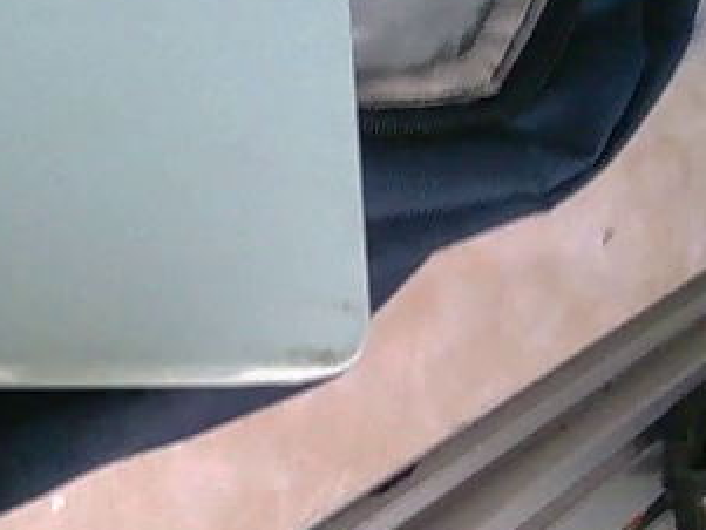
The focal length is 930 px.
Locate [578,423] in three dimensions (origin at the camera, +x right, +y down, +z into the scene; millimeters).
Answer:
(75, 54, 321)

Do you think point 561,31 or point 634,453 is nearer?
point 561,31

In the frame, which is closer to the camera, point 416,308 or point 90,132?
point 90,132

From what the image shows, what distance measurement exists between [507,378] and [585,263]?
51mm

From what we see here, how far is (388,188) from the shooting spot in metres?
0.157

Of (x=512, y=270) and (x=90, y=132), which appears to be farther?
(x=512, y=270)

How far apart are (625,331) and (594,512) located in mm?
64

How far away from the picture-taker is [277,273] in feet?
0.356

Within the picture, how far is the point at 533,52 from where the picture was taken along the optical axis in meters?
0.200

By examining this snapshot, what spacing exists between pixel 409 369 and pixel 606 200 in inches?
4.09

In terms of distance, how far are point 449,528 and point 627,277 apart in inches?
4.42

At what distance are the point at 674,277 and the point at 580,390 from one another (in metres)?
0.062

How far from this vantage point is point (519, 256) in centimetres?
29.1

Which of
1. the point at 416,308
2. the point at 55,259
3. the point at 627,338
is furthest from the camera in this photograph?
the point at 627,338

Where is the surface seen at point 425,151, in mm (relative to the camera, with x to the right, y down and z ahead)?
(12, -19, 165)

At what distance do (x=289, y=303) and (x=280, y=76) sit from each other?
0.091 ft

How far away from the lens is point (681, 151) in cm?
35.2

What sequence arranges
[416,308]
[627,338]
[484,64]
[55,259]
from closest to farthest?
[55,259], [484,64], [416,308], [627,338]

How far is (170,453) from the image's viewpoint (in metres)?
0.207

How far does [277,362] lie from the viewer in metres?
0.108

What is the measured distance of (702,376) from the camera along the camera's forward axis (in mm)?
376

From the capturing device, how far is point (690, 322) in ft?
1.212

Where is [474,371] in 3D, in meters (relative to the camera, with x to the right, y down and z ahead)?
(0.035, 0.032, 0.279)
